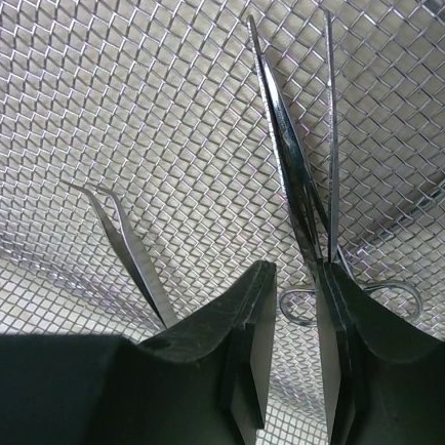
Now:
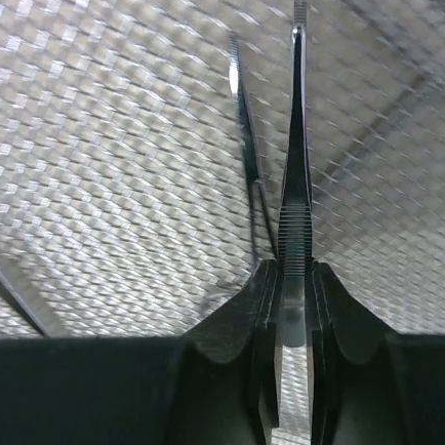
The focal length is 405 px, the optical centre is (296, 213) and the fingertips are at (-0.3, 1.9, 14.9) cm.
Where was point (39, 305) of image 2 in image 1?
[152, 277]
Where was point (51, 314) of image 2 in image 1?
[160, 288]
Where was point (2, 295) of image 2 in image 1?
[125, 265]
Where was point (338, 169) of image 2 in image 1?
[435, 188]
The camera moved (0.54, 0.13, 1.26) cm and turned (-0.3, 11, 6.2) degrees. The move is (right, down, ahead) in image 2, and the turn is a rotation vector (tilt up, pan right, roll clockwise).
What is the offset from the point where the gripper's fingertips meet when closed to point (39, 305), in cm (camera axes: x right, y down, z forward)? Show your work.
Same point in image 1: (152, 277)
Lens distortion: small, but there's too little parallax to triangulate reliably
Depth ≈ 17.2 cm
Right of the camera ≈ -11.1 cm
Down from the camera ≈ 3.9 cm
From the fingertips = (right, down, depth) − fingertips = (-11.1, 3.9, 17.2) − (-0.3, 1.9, 14.9) = (-10.8, 2.0, 2.3) cm
Between the fingers? no
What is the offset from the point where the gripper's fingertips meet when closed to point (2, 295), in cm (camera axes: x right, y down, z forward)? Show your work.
Same point in image 1: (125, 265)
Lens distortion: small, but there's too little parallax to triangulate reliably
Depth ≈ 16.7 cm
Right of the camera ≈ -12.3 cm
Down from the camera ≈ 3.4 cm
From the fingertips = (right, down, depth) − fingertips = (-12.3, 3.4, 16.7) − (-0.3, 1.9, 14.9) = (-12.0, 1.5, 1.8) cm
Between the fingers? no
